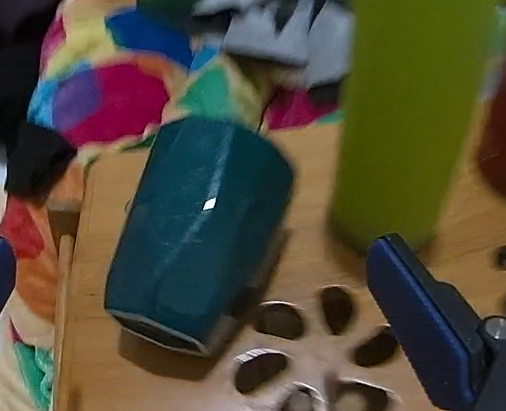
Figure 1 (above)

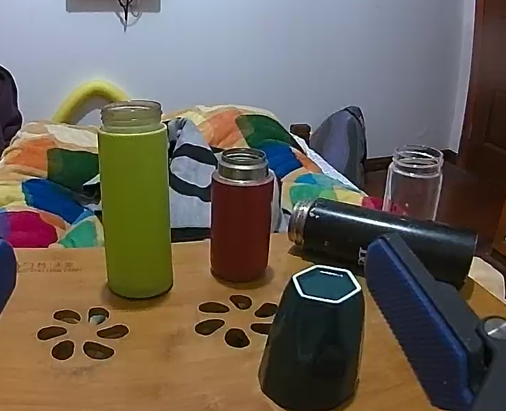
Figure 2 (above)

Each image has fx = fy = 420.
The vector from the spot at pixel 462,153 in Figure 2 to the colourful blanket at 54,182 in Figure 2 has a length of 246.0 cm.
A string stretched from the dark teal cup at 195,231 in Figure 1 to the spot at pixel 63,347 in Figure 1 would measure 9.7 cm.
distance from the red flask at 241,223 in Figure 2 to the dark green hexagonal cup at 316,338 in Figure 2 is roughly 17.0 cm
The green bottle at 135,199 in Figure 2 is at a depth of 35.2 cm.
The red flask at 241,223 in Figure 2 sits 40.4 cm from the camera.
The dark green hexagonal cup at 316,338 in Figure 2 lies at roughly 25.6 cm from the camera.
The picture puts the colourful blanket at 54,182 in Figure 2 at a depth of 81.8 cm.
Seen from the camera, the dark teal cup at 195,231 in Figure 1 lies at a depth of 15.5 cm.
